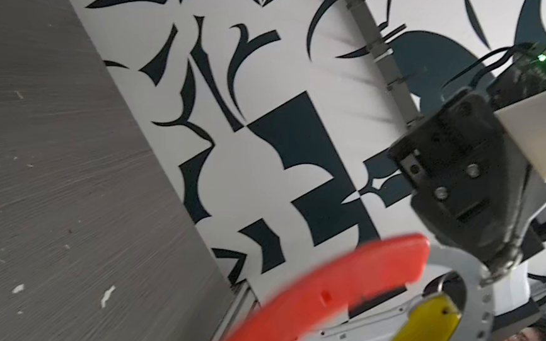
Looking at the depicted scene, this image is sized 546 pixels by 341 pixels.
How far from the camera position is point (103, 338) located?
1.655 feet

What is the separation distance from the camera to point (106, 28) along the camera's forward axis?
2.806ft

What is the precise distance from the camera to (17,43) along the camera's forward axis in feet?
2.011

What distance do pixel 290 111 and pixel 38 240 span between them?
468 mm

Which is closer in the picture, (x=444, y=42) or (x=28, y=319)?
(x=28, y=319)

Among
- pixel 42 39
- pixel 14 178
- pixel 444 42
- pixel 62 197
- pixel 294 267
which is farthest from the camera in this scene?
pixel 294 267

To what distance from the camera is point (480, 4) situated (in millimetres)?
718

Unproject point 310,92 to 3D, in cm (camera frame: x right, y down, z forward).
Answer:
(7.8, -14.0, 80.1)

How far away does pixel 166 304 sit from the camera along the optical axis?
62.9 centimetres

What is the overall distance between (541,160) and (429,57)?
1.854 feet

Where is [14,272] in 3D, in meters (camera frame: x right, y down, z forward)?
(-0.247, 0.092, 0.448)

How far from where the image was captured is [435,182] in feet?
0.771

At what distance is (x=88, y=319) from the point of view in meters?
0.498

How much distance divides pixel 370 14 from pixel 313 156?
265 millimetres

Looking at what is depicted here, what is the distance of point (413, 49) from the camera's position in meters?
0.752

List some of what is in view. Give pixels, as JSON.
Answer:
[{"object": "keyring", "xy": [482, 314]}]

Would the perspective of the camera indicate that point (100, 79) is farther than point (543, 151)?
Yes

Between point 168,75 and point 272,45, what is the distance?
210 millimetres
